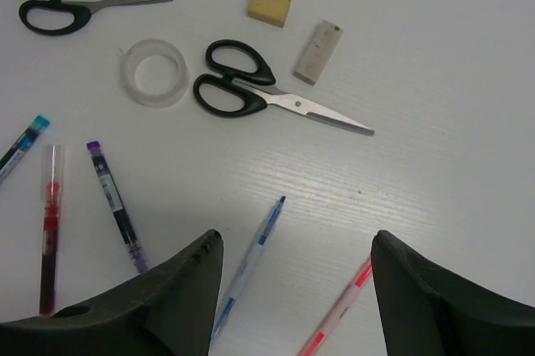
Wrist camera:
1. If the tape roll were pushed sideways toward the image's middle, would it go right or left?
Right
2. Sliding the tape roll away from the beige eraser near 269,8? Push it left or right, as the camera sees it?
Left
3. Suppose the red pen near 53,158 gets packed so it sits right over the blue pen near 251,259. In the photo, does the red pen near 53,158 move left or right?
Right
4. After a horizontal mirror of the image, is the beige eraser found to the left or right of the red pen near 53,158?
Left
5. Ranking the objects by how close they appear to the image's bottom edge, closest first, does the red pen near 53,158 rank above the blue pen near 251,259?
No
